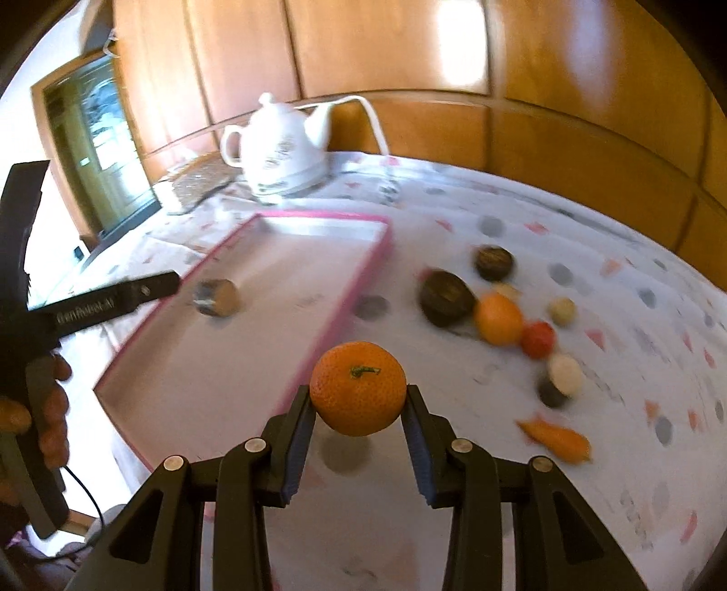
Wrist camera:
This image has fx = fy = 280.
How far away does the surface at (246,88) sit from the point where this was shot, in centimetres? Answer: roughly 47.4 centimeters
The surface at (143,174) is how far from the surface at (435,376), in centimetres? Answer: roughly 443.7 centimeters
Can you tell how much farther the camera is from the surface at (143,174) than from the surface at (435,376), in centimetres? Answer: roughly 248.9 centimeters
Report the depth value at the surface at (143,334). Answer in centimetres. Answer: roughly 21.8 centimeters
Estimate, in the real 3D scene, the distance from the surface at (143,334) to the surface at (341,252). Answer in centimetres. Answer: roughly 22.6 centimeters
